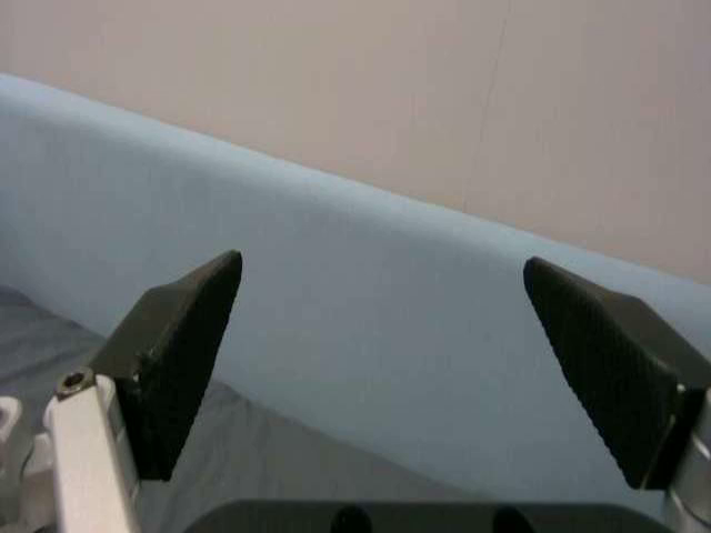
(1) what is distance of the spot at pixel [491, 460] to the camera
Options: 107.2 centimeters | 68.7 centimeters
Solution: 68.7 centimeters
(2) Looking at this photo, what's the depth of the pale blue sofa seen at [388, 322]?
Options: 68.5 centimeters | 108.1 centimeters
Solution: 68.5 centimeters
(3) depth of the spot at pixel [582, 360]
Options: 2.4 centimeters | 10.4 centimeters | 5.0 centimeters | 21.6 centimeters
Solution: 10.4 centimeters
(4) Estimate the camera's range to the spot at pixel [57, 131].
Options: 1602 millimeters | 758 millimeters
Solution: 758 millimeters
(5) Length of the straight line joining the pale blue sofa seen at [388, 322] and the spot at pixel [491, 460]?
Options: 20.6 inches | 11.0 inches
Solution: 11.0 inches
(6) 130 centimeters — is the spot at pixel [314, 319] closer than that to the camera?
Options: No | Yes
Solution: Yes
